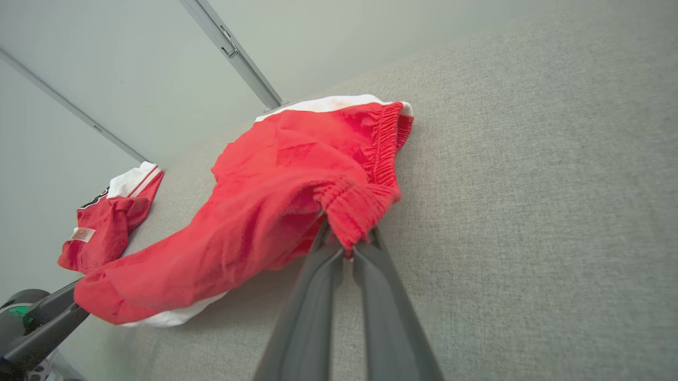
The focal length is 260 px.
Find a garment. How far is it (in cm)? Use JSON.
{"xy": [114, 213], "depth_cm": 37.8}
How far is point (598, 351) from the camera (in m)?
0.096
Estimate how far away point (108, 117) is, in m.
1.027
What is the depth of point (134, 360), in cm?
25.1
